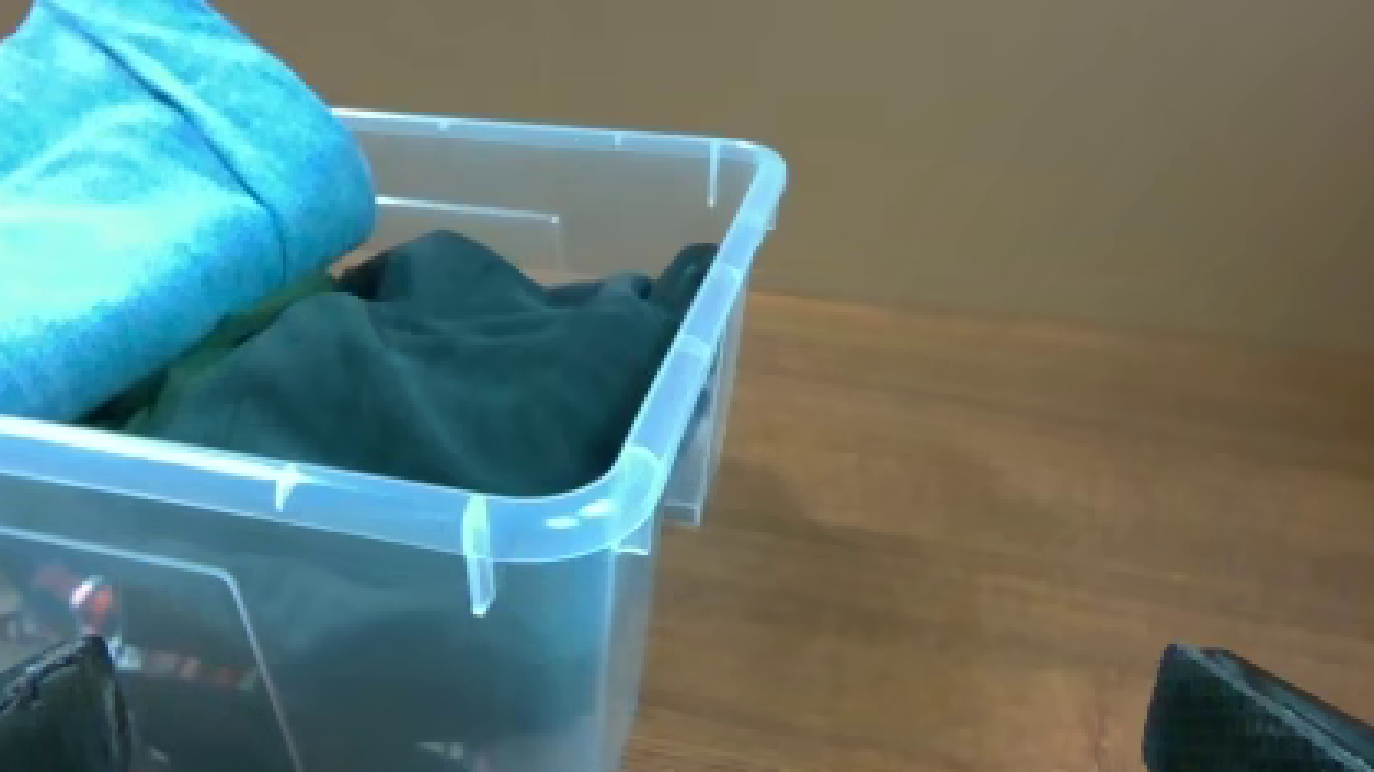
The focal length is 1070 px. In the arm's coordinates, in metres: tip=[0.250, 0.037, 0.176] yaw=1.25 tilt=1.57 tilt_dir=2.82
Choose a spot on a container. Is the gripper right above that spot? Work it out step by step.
Container: at (369, 625)
Where the gripper would land: below the picture
Error right in the picture ≈ -0.064 m
Error up in the picture ≈ 0.115 m
Picture right, in the arm's axes = (cos(yaw), sin(yaw)) = (cos(1.25), sin(1.25)) = (0.315, 0.949)
Picture up, in the arm's axes = (-sin(yaw), cos(yaw)) = (-0.949, 0.315)
Move = error right × picture right + error up × picture up = -0.064 × (0.315, 0.949) + 0.115 × (-0.949, 0.315) = (-0.129, -0.025) m
Goal = tip + move = (0.250, 0.037) + (-0.129, -0.025) = (0.121, 0.012) m
Length of the move = √((-0.129)² + (-0.025)²) = 0.131 m
Lined up (within 0.02 m)? 0.131 ≥ 0.02, so no
